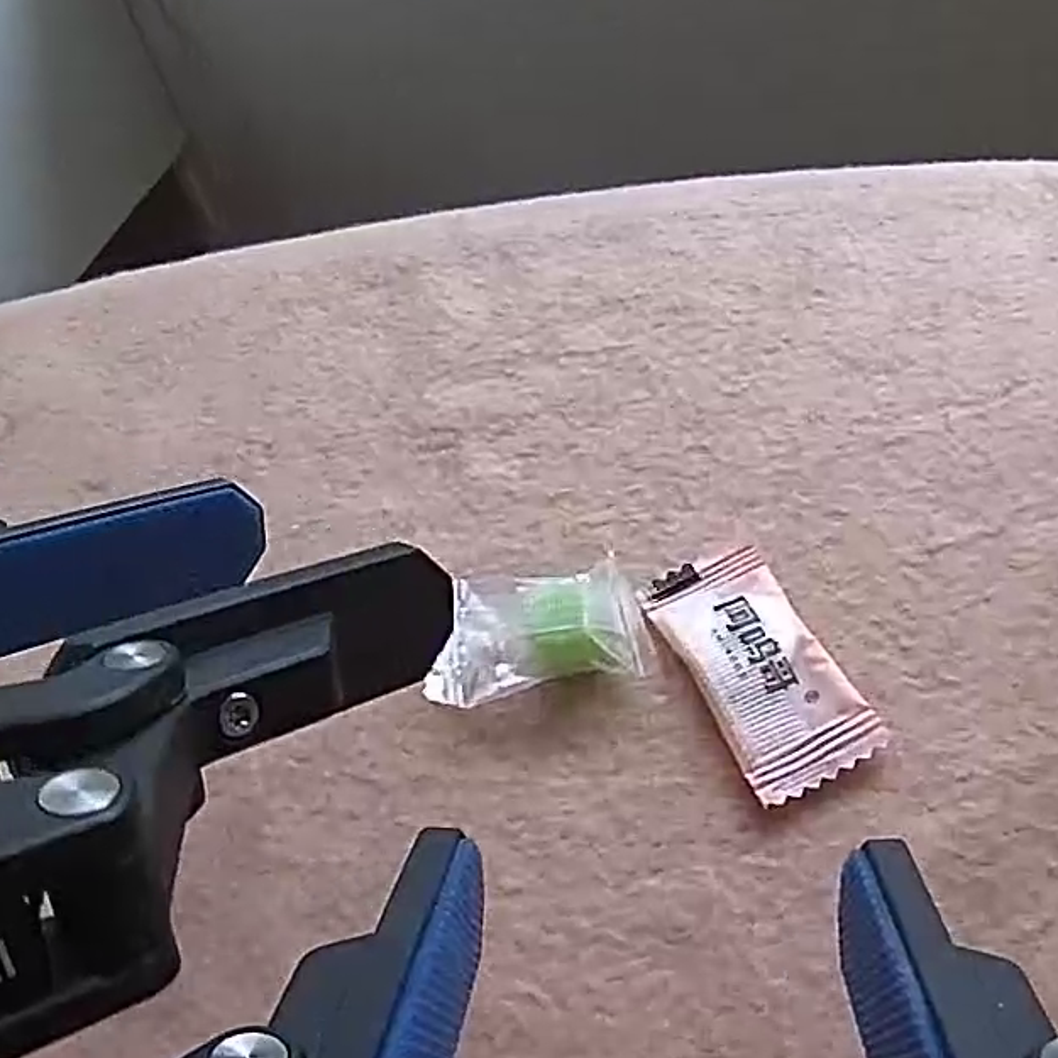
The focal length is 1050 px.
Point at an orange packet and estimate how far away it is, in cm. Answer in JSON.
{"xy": [789, 715], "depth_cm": 15.9}
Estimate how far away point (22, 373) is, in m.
0.291
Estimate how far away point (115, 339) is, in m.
0.287
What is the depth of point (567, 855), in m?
0.157
